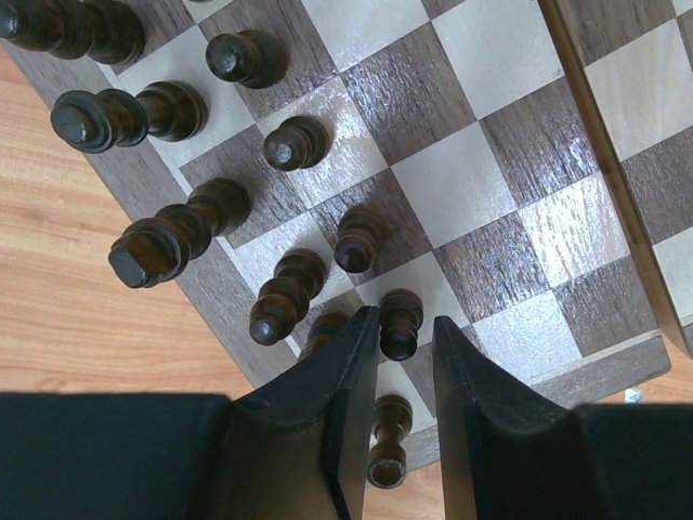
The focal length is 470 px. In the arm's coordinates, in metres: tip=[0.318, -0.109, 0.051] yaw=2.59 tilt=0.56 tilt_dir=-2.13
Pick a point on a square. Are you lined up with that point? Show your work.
Square: at (449, 178)
Spot straight below the gripper: (403, 322)
Offset right in the picture ≈ 0.014 m
Offset up in the picture ≈ 0.044 m
Picture right, in the arm's axes = (cos(yaw), sin(yaw)) = (cos(2.59), sin(2.59)) = (-0.852, 0.524)
Picture up, in the arm's axes = (-sin(yaw), cos(yaw)) = (-0.524, -0.852)
Move = offset right * picture right + offset up * picture up = 0.014 * (-0.852, 0.524) + 0.044 * (-0.524, -0.852) = (-0.035, -0.030) m
New position = tip + move = (0.318, -0.109) + (-0.035, -0.030) = (0.283, -0.139) m
Length of the move = sqrt((-0.035)^2 + (-0.030)^2) = 0.046 m
Lined up (within 0.02 m)? 0.046 >= 0.02, so no
